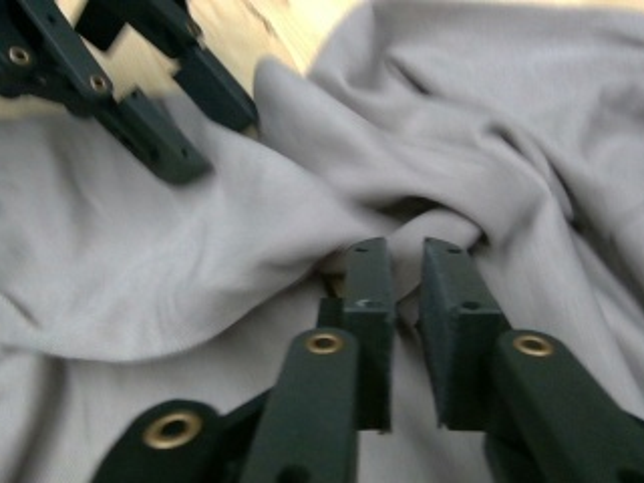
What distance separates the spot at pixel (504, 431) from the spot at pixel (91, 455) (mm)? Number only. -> 129
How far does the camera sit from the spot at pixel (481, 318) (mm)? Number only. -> 71
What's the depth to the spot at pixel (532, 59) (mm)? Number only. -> 233
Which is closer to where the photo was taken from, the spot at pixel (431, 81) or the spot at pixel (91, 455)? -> spot at pixel (91, 455)
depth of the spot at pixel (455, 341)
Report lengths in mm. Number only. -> 73
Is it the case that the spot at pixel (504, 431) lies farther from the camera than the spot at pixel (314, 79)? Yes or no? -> no
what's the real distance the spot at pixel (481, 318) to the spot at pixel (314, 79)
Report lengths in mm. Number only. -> 171
